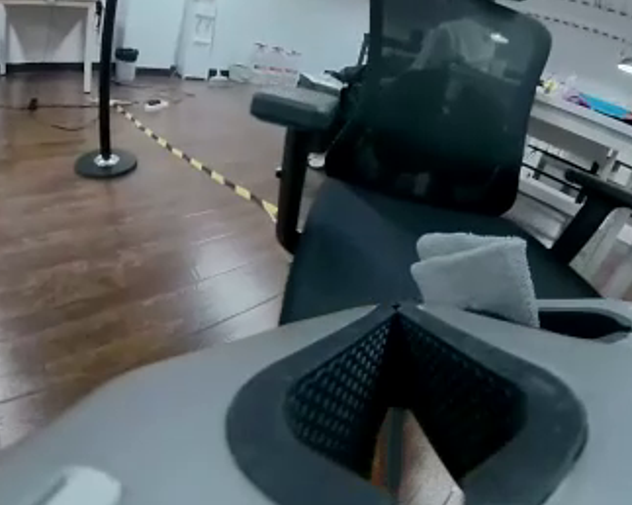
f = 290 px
How far into the scene is the seat at (359, 249), counting from the camera? About 40.0 centimetres.
How far does the camera sit from the point at (139, 347)? Somewhere near 71.8 centimetres.
How far from the camera would you say the cloth at (482, 269) is? The camera is 15.0 centimetres from the cloth at (482, 269).
Camera-to-point at (388, 271) range? Maybe 37.3 centimetres.
The point at (235, 126) is how far from the camera? Estimated at 204.2 centimetres.
The point at (274, 206) and the point at (339, 8): which is further from the camera? The point at (339, 8) lies farther out.
What distance separates the point at (235, 108) from the camera? I'd say 239.0 centimetres.
For this image, determine the depth of the point at (366, 136). Roughly 59.6 centimetres.
